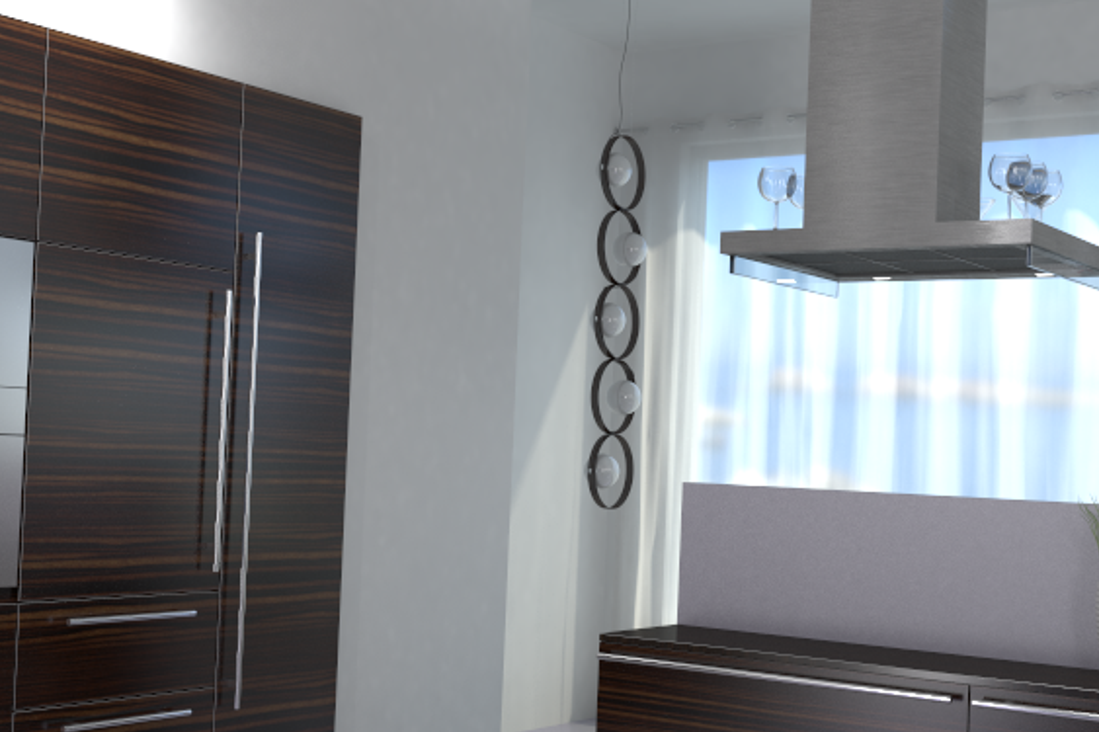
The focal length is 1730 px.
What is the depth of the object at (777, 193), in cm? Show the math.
Opposite edges: (778, 167), (778, 228)
Physical size: about 19.7 cm
Apparent size = 228 - 167 = 61 px
Depth = focal length * physical size / apparent size = 1730 * 19.7 / 61 = 558.7 cm
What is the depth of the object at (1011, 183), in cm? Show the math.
Opposite edges: (1008, 154), (1005, 218)
Physical size: about 18.9 cm
Apparent size = sqrt((1008 - 1005)^2 + (218 - 154)^2) = 64 px
Depth = focal length * physical size / apparent size = 1730 * 18.9 / 64 = 510.9 cm
